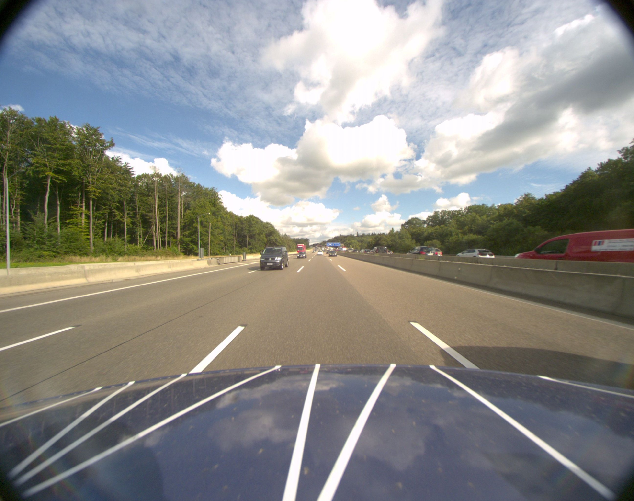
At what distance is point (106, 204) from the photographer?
59550 millimetres

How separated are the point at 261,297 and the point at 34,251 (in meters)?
39.1

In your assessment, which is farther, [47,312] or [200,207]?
[200,207]

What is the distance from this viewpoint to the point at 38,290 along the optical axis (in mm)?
10097

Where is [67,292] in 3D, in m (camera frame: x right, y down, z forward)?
(-11.69, 1.86, 10.37)

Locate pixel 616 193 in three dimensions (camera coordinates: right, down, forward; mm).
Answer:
(45127, -9003, 33724)

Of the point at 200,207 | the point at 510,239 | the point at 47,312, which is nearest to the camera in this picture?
the point at 47,312

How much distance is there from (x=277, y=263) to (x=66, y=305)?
11.8m

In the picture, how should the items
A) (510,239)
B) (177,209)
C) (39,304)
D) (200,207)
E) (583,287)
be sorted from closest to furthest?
1. (583,287)
2. (39,304)
3. (510,239)
4. (200,207)
5. (177,209)

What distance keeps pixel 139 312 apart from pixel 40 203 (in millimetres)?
79051

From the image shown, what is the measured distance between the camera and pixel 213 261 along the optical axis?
26901 millimetres

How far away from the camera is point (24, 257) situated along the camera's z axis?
27.0 m

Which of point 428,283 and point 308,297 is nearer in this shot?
point 308,297

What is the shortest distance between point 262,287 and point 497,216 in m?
70.7

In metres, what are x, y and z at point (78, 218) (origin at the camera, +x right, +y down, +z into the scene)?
(-60.01, -8.59, 55.80)

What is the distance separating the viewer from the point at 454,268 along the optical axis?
1039 centimetres

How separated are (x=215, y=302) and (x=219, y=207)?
81031 mm

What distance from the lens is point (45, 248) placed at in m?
29.7

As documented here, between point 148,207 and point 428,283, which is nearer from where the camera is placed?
point 428,283

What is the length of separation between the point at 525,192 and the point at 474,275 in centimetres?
6217

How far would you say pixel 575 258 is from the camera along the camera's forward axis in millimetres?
2798

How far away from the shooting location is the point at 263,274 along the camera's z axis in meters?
15.9

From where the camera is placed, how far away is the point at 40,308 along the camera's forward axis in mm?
7393
